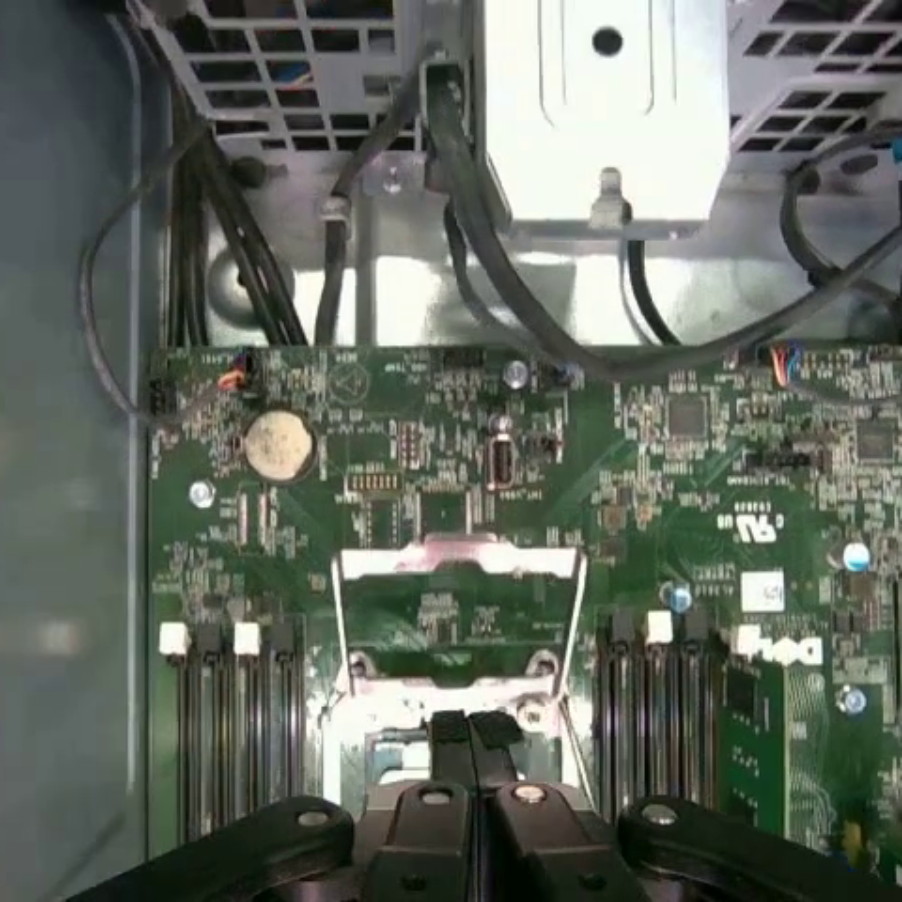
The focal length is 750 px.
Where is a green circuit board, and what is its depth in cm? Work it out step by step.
Position in the image: (713, 483)
Edges: (150, 583), (894, 612)
Span in pixels = sqrt((894 - 150)^2 + (612 - 583)^2) = 745 px
Physical span: about 22.5 cm
Depth = focal length * physical span / span in pixels = 750 * 22.5 / 745 = 22.7 cm
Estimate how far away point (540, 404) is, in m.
0.226
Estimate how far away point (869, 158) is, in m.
0.237
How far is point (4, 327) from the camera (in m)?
0.151
